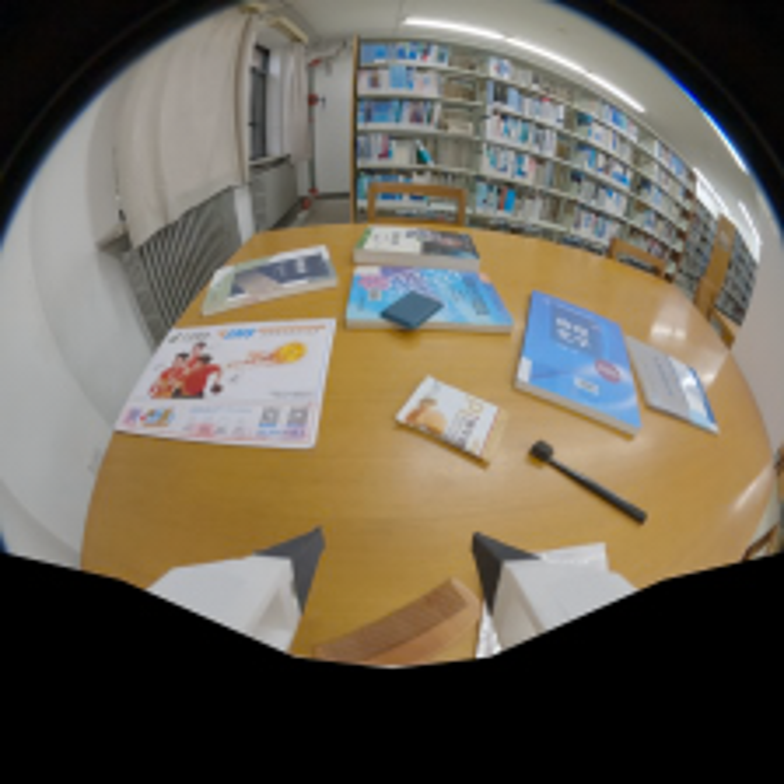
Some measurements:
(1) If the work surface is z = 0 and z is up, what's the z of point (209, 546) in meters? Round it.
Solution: 0.00 meters
